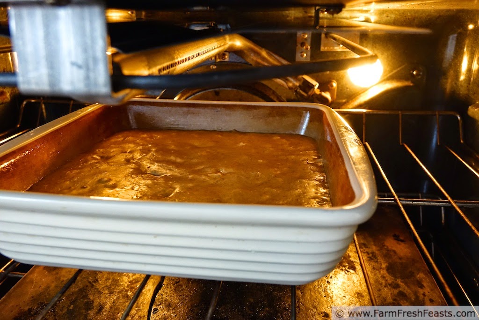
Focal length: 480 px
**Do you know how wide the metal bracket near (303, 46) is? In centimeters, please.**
1.9 cm

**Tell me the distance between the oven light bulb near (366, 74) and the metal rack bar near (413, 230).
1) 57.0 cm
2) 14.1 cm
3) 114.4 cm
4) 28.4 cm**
4)

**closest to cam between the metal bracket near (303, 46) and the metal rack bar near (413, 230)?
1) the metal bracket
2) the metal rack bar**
2)

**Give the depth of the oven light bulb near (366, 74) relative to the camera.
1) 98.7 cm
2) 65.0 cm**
2)

